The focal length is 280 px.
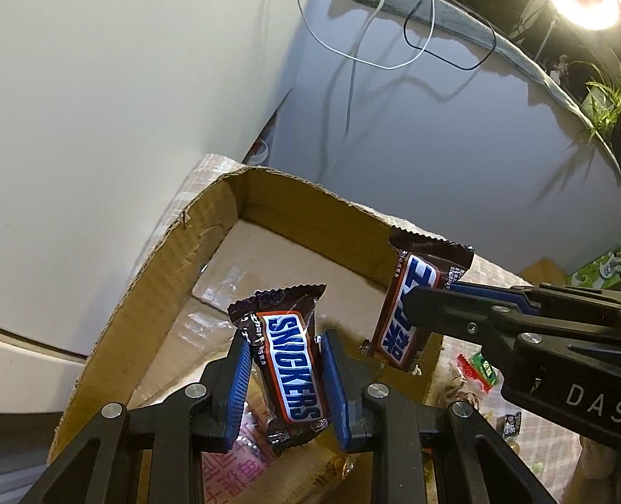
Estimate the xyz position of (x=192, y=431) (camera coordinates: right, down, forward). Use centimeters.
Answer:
(-3.1, 4.8, 6.0)

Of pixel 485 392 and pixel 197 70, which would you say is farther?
pixel 485 392

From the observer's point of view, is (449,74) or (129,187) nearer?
(129,187)

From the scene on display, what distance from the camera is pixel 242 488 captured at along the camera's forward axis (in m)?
0.11

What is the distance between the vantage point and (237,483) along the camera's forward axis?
114 millimetres

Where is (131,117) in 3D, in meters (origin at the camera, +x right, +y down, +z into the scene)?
(-0.107, -0.085, 0.134)

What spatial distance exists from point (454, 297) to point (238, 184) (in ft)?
0.52

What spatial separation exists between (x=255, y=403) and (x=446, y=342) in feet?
0.60

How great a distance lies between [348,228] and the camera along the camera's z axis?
0.20m

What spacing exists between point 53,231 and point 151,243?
0.12 m

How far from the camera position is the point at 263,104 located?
41.8 cm

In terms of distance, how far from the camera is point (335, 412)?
8.0cm

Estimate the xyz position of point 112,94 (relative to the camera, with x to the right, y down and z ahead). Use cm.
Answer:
(-10.4, -8.8, 10.8)

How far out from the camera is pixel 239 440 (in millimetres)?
130

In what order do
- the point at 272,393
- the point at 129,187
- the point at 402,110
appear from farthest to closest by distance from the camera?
the point at 402,110 > the point at 129,187 > the point at 272,393

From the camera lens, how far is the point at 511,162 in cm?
55.0

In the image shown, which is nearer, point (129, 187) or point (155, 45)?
point (155, 45)

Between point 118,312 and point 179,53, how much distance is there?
0.17 metres

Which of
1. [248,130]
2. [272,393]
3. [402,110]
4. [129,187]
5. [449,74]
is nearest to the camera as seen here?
[272,393]

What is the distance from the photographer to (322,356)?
11.0 centimetres

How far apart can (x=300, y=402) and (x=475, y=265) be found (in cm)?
27.2

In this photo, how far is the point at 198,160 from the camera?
0.27 metres

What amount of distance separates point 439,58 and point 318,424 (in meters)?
0.61
